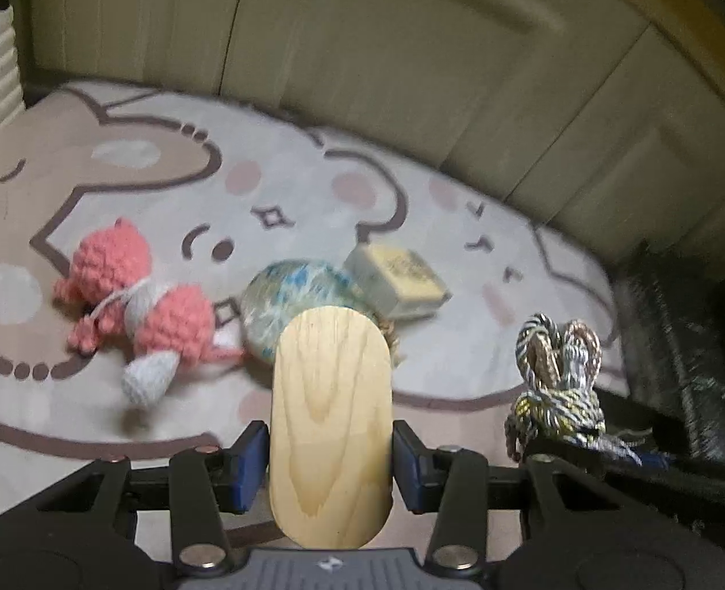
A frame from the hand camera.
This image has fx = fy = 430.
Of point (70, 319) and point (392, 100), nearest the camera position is point (70, 319).
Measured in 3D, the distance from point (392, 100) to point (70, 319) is three hundred fifty millimetres.
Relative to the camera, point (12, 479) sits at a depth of one hundred sixty-three millimetres.
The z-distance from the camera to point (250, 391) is two hundred fifty-four millimetres.
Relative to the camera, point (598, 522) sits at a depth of sixty-two millimetres.
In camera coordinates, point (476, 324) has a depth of three hundred sixty-three millimetres.
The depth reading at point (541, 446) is one hundred sixty-six millimetres.
